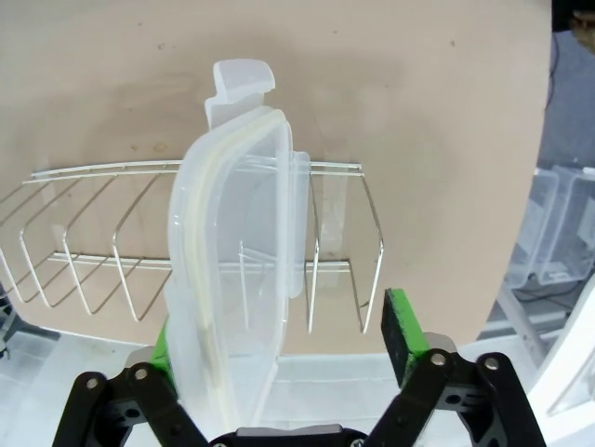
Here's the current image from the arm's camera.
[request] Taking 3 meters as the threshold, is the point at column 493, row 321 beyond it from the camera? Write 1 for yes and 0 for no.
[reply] 0
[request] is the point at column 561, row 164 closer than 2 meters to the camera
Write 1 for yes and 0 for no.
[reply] 1
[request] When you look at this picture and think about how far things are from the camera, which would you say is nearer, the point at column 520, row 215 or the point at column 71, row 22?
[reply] The point at column 71, row 22, I think.
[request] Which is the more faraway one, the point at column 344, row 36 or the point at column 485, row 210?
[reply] That would be the point at column 485, row 210.
